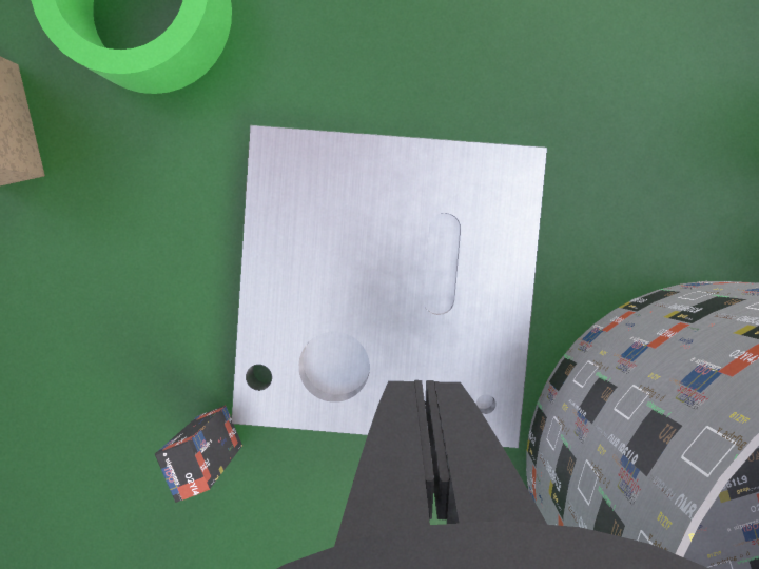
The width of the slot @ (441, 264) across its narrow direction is 19 mm.
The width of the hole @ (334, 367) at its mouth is 45 mm.
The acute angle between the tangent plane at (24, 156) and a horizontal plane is 90°.
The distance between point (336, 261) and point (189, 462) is 142 mm.
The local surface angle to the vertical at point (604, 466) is 1°.
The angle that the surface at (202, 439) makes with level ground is 90°.
